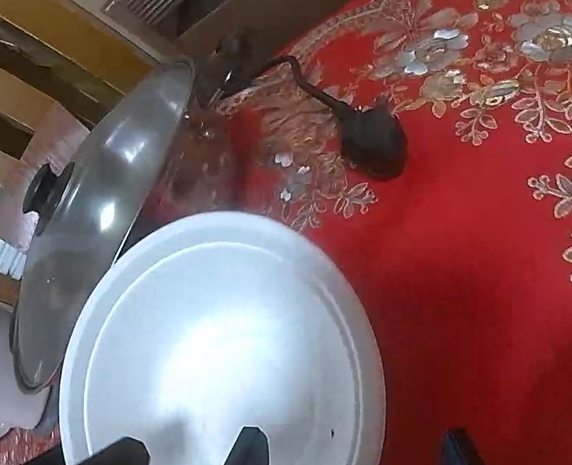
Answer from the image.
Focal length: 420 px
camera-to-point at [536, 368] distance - 4.7 inches
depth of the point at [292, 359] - 6.7 inches
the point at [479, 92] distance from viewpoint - 7.7 inches
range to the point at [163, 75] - 11.8 inches
